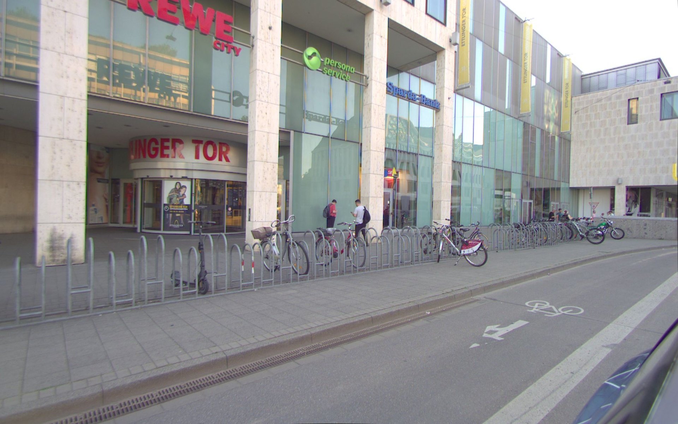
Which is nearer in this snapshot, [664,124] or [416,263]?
[416,263]

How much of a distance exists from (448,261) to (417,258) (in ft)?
2.97

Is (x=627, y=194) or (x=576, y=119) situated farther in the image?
(x=576, y=119)

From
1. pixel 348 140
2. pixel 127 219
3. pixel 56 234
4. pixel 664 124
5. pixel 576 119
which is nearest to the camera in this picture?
pixel 56 234

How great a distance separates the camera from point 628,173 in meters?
35.3

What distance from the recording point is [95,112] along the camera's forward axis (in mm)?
11575

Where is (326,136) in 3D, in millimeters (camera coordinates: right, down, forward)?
(-377, -3287, 16781)

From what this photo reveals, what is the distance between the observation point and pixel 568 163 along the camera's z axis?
39.4 m

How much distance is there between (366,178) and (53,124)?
32.7 ft

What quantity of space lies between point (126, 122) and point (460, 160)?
65.2 ft

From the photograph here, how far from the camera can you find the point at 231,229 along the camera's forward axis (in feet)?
60.0

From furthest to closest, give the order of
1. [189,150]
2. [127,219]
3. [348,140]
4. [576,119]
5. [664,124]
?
[576,119] → [664,124] → [127,219] → [348,140] → [189,150]

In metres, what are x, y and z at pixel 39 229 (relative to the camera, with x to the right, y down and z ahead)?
(-6.31, 0.43, 7.49)

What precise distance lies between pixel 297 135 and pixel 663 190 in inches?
1715

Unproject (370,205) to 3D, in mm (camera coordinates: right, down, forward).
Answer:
(1462, -89, 14134)

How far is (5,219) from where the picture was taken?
45.9 ft

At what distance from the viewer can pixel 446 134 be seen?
17.4m

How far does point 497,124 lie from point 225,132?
72.2 feet

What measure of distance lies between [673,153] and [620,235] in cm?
2079

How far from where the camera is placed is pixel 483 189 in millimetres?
26545

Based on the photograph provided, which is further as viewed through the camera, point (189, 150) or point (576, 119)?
point (576, 119)

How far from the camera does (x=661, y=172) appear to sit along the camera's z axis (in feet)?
110

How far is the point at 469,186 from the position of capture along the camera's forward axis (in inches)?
995
